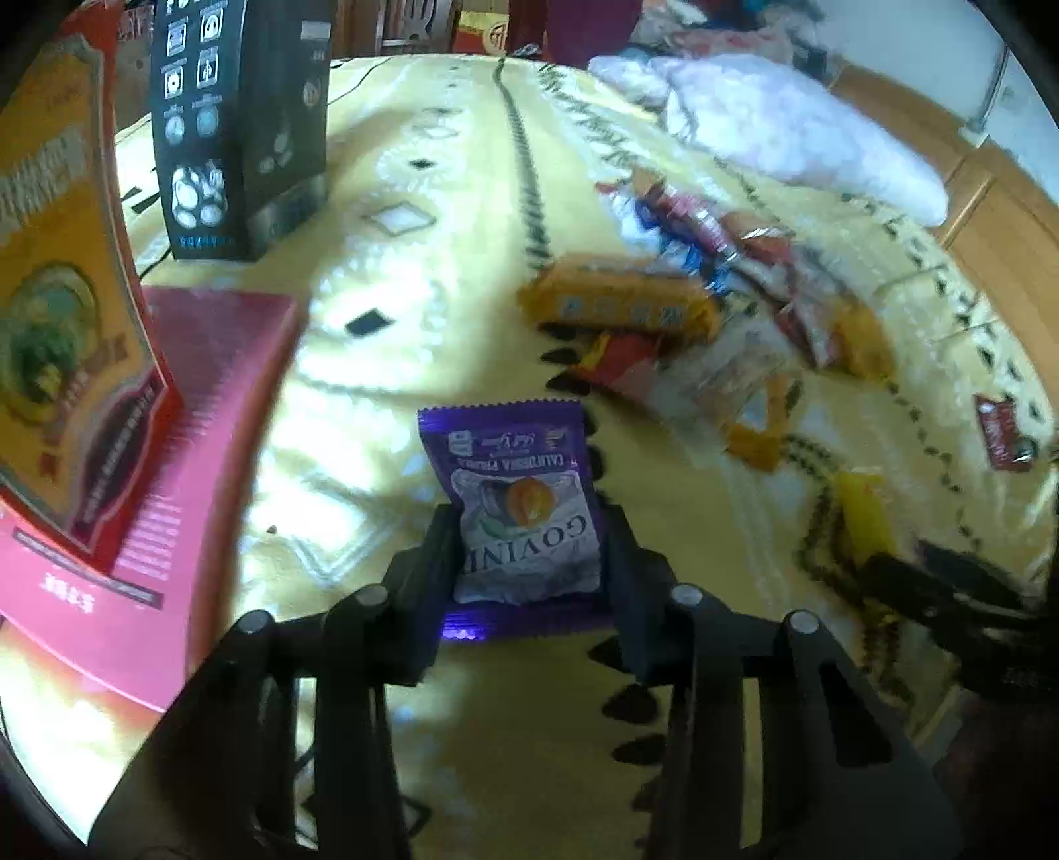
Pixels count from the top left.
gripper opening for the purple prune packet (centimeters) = 3.8
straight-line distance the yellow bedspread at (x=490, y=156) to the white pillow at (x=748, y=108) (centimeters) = 57.2
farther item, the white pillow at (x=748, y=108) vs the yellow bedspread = white pillow
